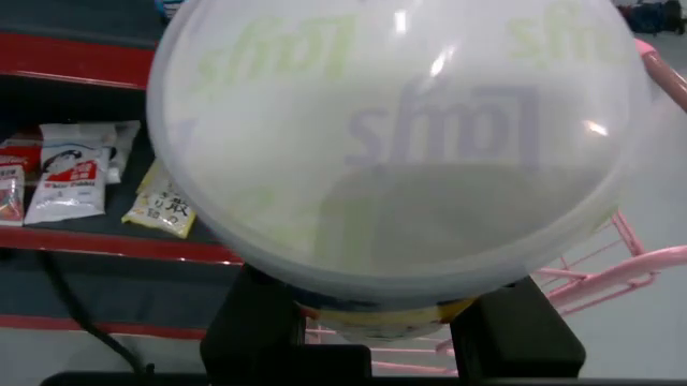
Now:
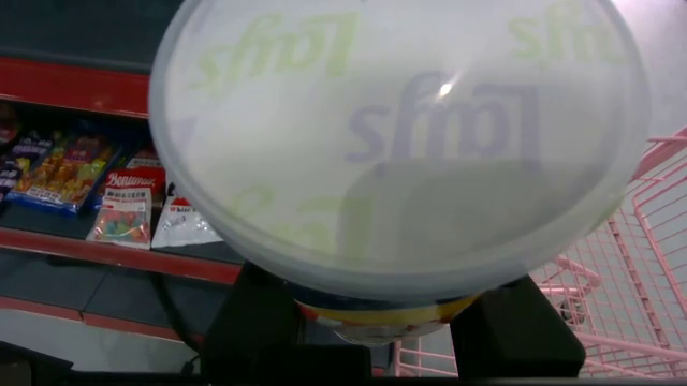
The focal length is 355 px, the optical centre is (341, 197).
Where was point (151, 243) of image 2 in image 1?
[24, 220]
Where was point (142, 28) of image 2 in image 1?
out of view
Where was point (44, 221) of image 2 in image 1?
out of view
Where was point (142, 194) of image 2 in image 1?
[12, 171]
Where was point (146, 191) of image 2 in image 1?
[17, 168]
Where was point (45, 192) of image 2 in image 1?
out of view
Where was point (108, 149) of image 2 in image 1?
out of view
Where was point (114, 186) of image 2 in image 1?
out of view
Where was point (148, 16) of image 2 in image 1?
out of view
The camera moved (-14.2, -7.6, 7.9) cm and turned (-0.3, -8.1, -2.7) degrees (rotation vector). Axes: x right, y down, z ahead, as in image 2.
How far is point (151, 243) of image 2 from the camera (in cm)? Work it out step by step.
In image 1: (24, 220)
Lens distortion: small
Corrected for the turn = (24, 220) rotated by (0.3, 8.1, 2.7) degrees = (104, 204)
Shift in x = 104 - 151 = -47 px
Pixels from centre = 104 - 341 = -237 px
Depth = (focal length * move right - pixels from centre * move ahead) / shift = (355 * (-14.2) - (-237) * 7.9) / (-47) = (-5041 - (-1872.3)) / (-47) = -3168.7 / (-47) = 67.4 cm
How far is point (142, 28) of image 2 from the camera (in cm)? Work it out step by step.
In image 1: out of view, so can't triangulate
Depth ≈ 36.9 cm
